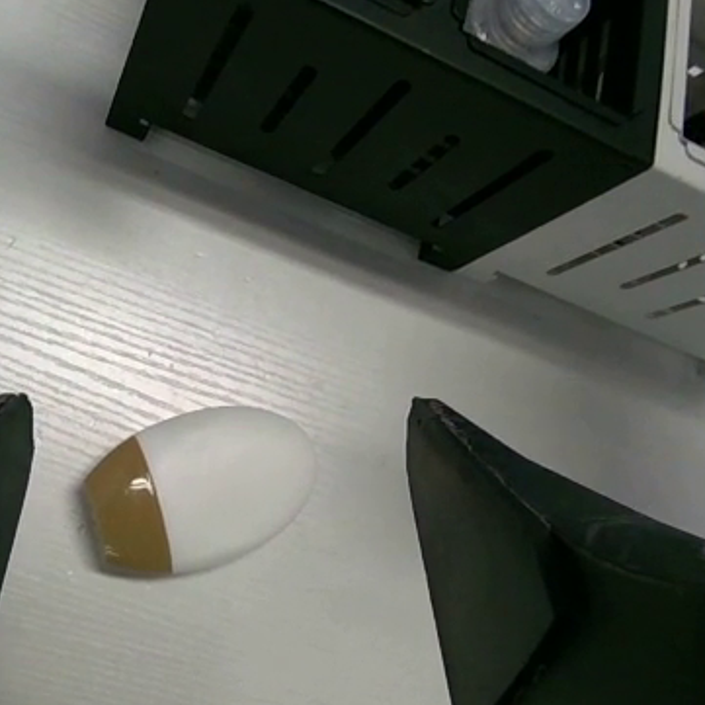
### After a quarter turn to the right, which edge would the white egg-shaped sponge be closer to, the bottom or top?
top

### If you push the white egg-shaped sponge toward the centre of the photo, on which side of it are you, right or left?
left

